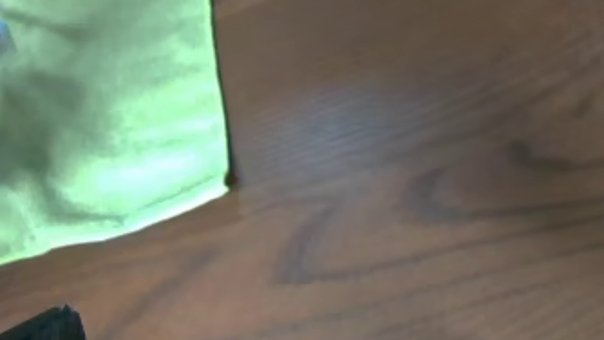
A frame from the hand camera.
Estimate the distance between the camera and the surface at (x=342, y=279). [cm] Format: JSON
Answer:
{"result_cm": 37.6}
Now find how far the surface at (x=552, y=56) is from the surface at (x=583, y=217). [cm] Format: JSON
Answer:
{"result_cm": 11.9}
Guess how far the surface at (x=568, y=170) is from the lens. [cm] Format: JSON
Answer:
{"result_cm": 36.7}
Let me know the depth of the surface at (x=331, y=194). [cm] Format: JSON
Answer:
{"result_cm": 39.8}
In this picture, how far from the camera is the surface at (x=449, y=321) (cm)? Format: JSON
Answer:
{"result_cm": 35.2}
